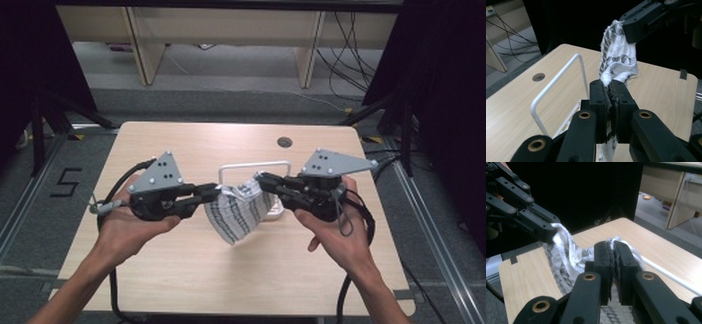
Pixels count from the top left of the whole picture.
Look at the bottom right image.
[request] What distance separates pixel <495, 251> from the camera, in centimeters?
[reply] Roughly 122.9 centimeters.
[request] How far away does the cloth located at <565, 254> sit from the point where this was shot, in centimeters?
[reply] Roughly 13.7 centimeters.
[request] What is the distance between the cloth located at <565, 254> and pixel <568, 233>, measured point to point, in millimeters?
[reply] Roughly 27 millimeters.
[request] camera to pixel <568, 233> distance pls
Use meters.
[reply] Roughly 0.156 meters.
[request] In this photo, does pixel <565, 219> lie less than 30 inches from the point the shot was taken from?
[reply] Nope.
